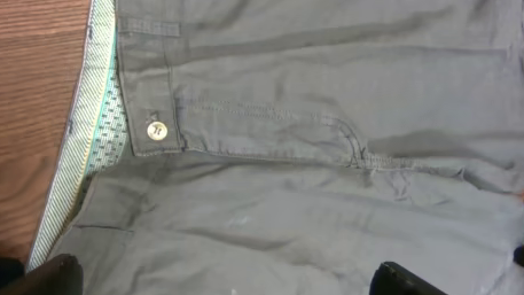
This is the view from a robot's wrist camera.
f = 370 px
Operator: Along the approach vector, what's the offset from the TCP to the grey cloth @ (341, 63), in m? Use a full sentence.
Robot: In the pointing direction, the distance still to close between the jaws and the grey cloth @ (341, 63) is 0.280 m.
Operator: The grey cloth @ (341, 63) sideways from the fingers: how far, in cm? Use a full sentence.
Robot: Laterally, the grey cloth @ (341, 63) lies away from the gripper tips by 10.6 cm right.
